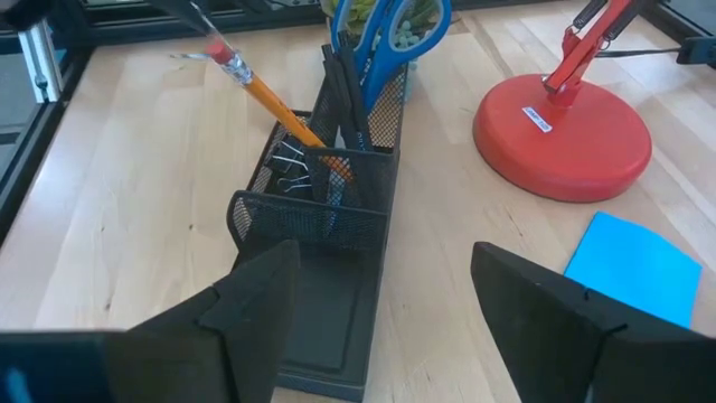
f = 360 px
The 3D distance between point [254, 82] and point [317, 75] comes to 0.281 meters.
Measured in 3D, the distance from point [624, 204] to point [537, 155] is 0.084 meters.
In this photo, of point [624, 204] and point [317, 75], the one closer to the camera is point [624, 204].
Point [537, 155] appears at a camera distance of 0.302 meters.
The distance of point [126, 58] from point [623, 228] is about 0.548 meters.
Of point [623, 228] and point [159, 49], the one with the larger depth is point [159, 49].
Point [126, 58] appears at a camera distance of 0.437 meters.
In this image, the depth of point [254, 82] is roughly 0.146 meters.
